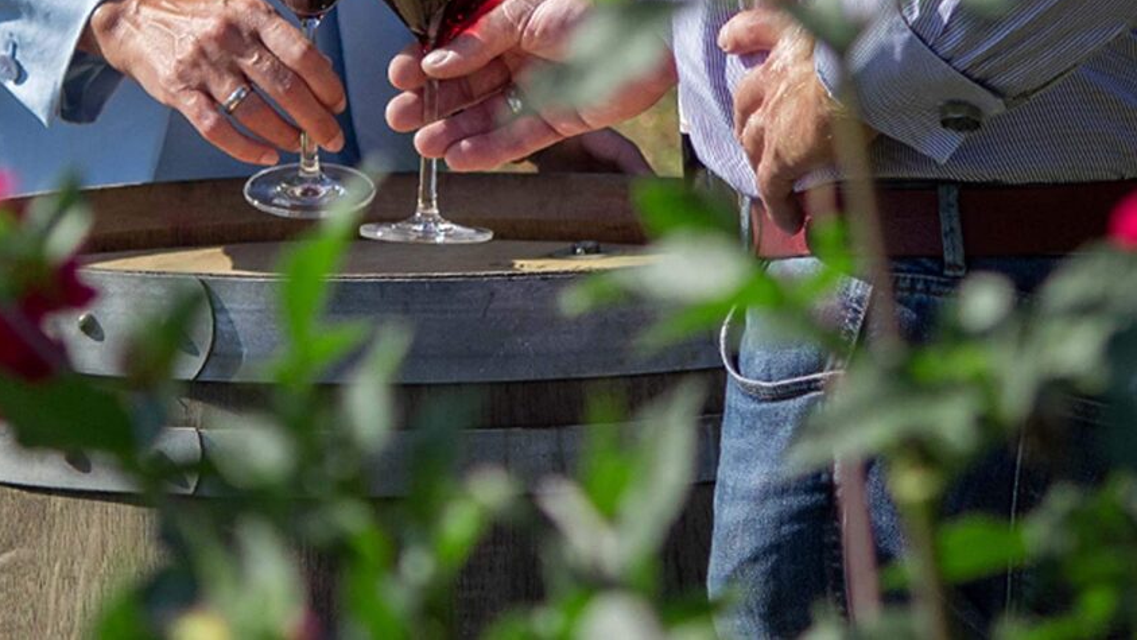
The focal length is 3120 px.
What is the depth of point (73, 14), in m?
2.345
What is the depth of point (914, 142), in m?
1.802
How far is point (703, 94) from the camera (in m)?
2.005
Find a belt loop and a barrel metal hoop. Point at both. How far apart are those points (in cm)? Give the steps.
Belt loop: at (951, 229), depth: about 182.9 cm
Barrel metal hoop: at (190, 445), depth: about 199.8 cm
Gap across the image: about 48.0 cm
Depth gap = 199.8 - 182.9 = 16.9 cm
Distance = sqrt(gap across the image^2 + depth gap^2) = sqrt(48.0^2 + 16.9^2) = 50.9 cm
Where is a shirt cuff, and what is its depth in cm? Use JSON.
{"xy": [910, 89], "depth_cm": 177.9}
